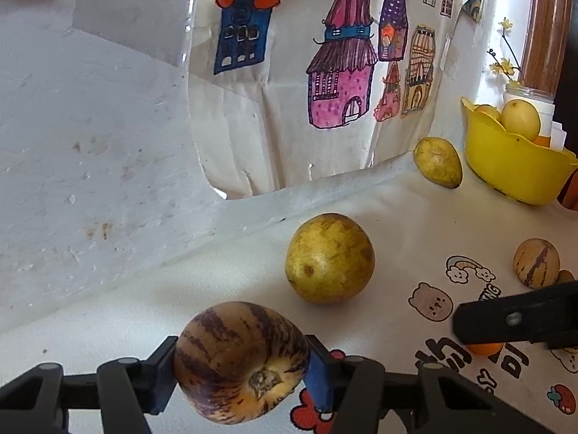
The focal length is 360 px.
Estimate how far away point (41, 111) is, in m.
0.136
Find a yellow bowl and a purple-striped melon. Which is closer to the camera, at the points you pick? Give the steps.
Yellow bowl: at (528, 172), depth ~ 35.7 cm
Purple-striped melon: at (240, 357), depth ~ 11.7 cm
Depths: 11.7 < 35.7
Closer: purple-striped melon
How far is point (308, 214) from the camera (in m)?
0.297
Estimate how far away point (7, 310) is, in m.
0.170
